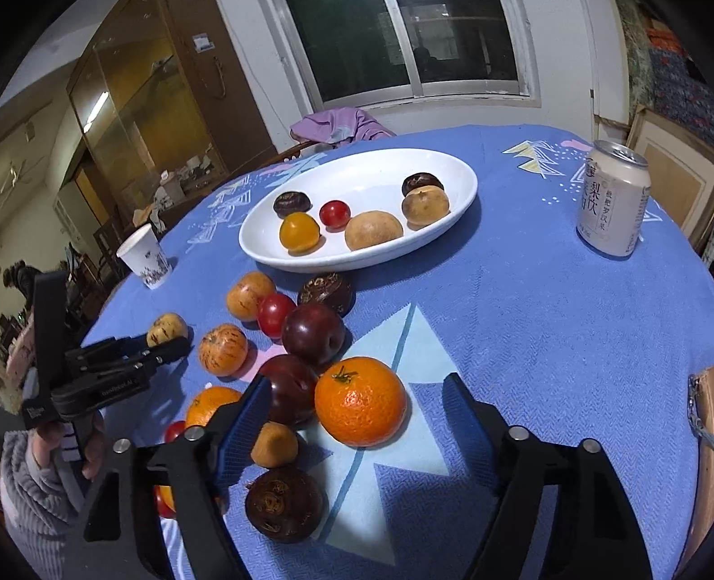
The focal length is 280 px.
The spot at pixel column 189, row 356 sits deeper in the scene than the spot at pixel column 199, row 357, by 38 mm.
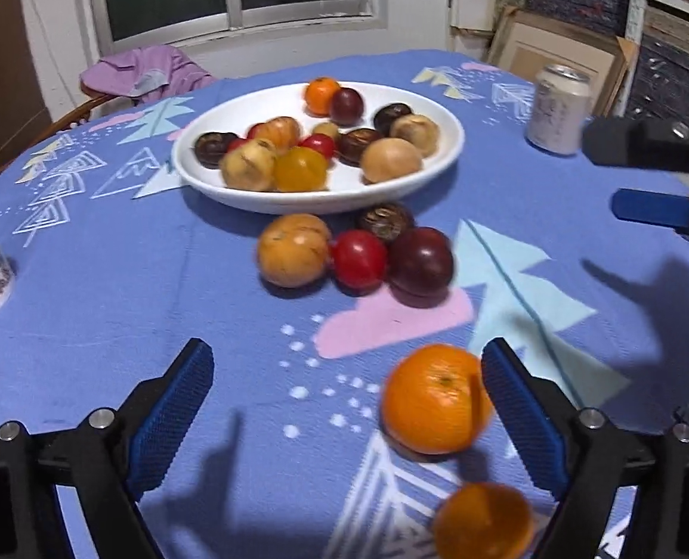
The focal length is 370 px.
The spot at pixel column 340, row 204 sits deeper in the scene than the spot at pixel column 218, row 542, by 109 mm.
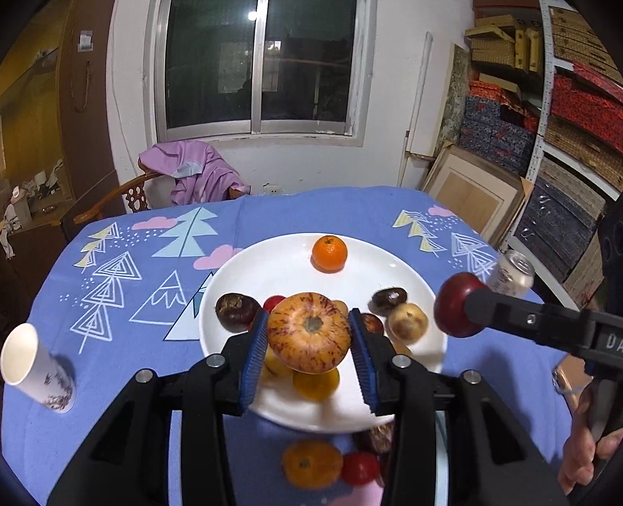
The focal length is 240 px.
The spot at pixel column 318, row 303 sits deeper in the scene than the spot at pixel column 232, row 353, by 26 mm.
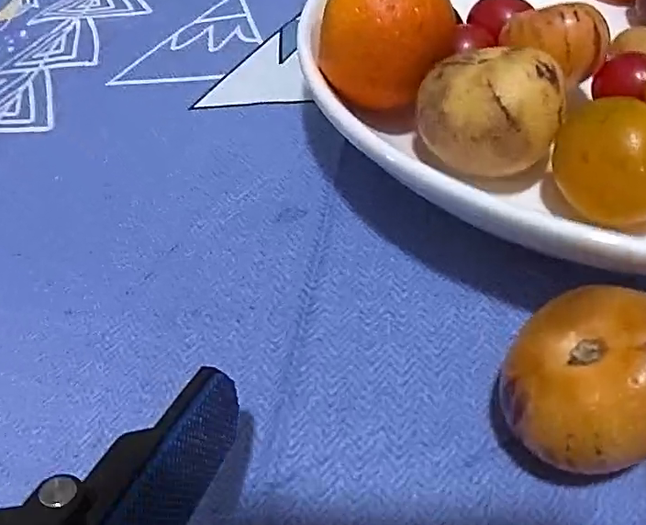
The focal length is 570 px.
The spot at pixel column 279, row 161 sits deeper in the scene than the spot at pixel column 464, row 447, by 74 mm.
